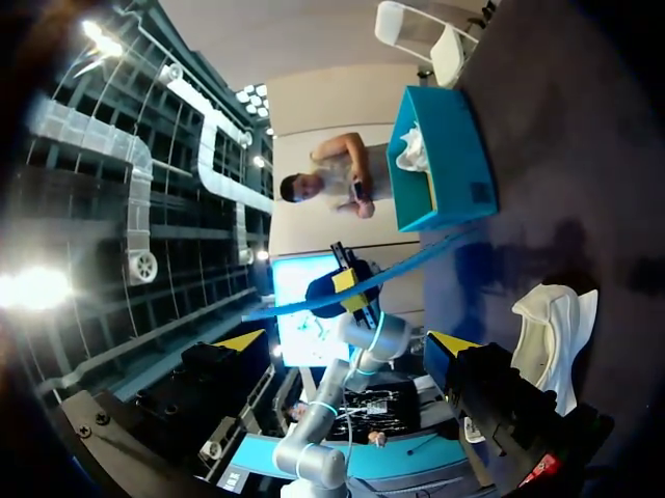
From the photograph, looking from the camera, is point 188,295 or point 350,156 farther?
point 188,295

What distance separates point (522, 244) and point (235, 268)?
20.241 feet

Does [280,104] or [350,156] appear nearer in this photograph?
[350,156]

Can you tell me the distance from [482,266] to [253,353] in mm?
501

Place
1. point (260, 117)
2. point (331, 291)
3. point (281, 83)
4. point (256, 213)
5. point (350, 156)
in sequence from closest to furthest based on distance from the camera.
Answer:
1. point (331, 291)
2. point (350, 156)
3. point (281, 83)
4. point (260, 117)
5. point (256, 213)

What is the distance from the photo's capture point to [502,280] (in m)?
0.359

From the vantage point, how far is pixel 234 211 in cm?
486.0

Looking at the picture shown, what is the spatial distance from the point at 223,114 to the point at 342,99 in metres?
3.790

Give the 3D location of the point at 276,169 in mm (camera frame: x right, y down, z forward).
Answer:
(-798, -971, 2254)

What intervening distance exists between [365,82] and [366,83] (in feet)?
0.057

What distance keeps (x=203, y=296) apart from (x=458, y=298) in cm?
520.1

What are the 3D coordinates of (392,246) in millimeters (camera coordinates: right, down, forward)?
(418, -83, 2017)

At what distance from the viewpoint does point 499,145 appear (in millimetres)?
299

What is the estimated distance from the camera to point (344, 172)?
50.48 inches

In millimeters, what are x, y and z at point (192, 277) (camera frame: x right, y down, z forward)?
(-3361, 484, 3879)

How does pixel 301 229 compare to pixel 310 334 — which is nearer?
pixel 310 334

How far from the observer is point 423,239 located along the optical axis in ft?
2.865

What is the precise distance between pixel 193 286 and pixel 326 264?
3.783 m

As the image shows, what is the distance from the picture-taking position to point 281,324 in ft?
6.257

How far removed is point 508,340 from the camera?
12.88 inches

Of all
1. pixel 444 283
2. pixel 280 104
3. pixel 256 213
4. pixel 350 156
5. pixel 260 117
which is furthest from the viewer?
pixel 256 213

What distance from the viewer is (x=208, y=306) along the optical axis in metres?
4.283

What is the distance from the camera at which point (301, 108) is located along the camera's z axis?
2.029 m
